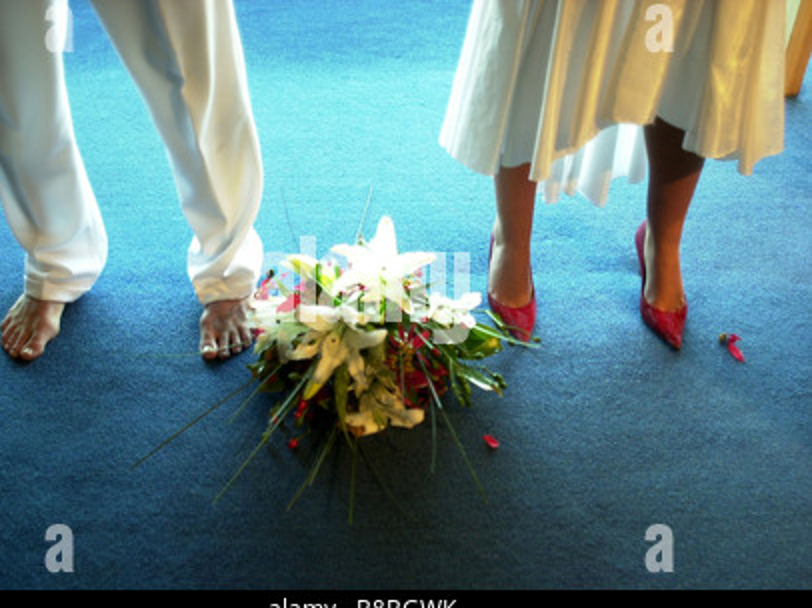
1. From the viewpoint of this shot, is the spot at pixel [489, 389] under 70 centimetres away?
nope
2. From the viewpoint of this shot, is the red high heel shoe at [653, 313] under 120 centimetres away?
nope
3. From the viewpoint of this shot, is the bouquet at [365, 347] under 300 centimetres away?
yep
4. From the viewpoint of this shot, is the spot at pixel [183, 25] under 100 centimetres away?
nope
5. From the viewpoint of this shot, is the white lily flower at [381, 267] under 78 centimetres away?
nope
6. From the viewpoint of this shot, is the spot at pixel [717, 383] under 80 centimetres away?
nope
